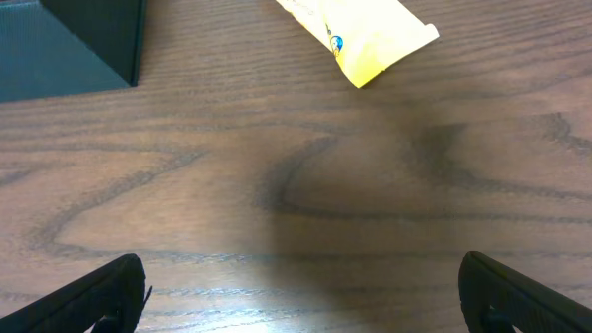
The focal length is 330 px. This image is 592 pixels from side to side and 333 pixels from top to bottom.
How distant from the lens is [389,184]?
0.186 meters

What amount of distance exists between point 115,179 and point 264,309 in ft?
0.394

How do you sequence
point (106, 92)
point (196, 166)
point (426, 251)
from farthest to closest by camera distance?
point (106, 92) → point (196, 166) → point (426, 251)

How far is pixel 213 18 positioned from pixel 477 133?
19.2 cm

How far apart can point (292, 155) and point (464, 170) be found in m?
0.100

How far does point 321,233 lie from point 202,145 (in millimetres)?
91

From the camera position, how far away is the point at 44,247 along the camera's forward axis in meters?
0.192

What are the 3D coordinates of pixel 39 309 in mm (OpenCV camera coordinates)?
(-53, 30, 67)

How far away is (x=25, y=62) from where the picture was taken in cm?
18.3

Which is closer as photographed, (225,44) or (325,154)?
(325,154)

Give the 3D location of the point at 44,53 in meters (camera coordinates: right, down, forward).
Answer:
(-0.140, -0.063, 0.177)

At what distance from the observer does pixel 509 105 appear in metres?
0.193

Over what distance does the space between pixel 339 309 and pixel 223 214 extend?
0.082m

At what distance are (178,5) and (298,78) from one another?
0.111 meters

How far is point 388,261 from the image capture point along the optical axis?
175mm

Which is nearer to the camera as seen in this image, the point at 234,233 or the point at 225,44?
the point at 234,233

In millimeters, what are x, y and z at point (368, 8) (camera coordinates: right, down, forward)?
(42, -92, 185)

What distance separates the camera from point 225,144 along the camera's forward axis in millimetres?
201

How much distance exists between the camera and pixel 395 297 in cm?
16.9

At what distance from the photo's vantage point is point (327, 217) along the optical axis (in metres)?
0.184

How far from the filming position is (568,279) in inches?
6.45

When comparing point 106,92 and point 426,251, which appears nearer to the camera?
point 426,251

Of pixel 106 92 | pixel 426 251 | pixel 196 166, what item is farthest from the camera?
pixel 106 92
